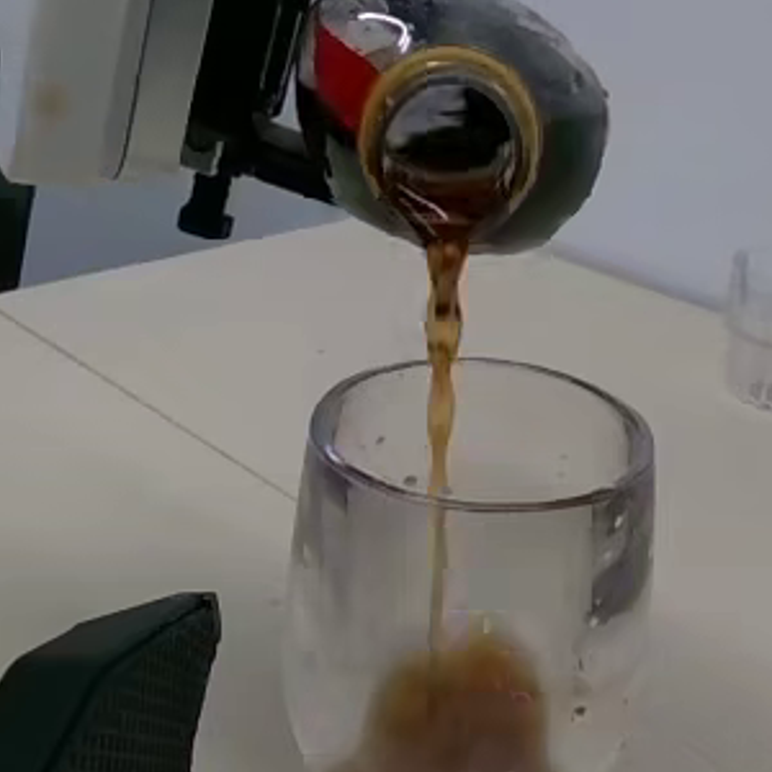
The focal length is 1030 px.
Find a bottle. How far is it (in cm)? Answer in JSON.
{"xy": [397, 109], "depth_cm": 15.7}
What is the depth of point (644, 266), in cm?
74.3
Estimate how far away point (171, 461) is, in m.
0.512
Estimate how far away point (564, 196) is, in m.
0.171
